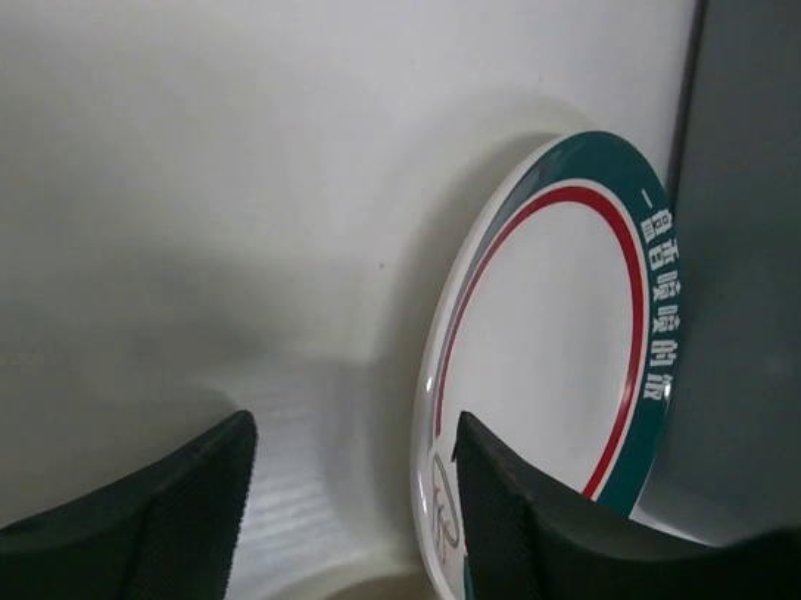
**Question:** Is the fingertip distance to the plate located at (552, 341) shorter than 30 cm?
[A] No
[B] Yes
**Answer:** [B] Yes

